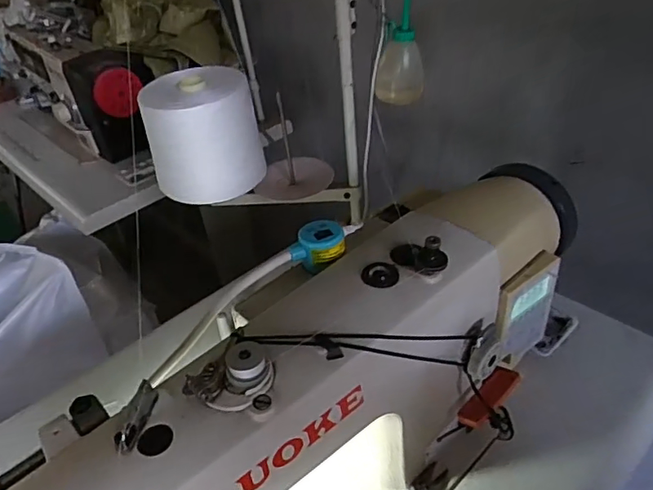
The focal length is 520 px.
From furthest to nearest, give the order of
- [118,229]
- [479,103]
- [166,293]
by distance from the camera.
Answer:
[118,229] → [166,293] → [479,103]

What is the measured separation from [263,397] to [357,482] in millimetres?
257

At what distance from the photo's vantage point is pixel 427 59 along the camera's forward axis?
0.966 metres

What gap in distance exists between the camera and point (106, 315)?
1.080 meters

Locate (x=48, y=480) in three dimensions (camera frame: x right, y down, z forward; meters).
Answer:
(-0.158, 0.134, 0.290)

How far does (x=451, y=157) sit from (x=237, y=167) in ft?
1.532

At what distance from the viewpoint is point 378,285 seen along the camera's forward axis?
40.6cm

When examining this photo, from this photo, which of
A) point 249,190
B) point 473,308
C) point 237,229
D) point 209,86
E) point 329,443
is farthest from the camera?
point 237,229

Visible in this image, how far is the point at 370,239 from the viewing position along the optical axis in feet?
1.534

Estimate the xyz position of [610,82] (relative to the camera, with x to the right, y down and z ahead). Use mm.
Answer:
(474, -270, 874)

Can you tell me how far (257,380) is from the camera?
331 millimetres

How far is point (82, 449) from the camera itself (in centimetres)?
30.3

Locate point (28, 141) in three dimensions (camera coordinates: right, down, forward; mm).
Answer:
(-735, -254, 1261)

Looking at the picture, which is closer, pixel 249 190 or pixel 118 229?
pixel 249 190

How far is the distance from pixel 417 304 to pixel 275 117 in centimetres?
106.4

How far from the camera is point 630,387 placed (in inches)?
24.63

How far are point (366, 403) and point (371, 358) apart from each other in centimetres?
3.8

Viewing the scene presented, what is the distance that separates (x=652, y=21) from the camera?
77.7 cm

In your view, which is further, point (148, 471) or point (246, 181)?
point (246, 181)

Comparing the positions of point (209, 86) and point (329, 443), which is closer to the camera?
point (329, 443)

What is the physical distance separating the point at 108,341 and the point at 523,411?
80.7 centimetres

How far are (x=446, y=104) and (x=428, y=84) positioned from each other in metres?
0.051

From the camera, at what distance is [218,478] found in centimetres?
30.5
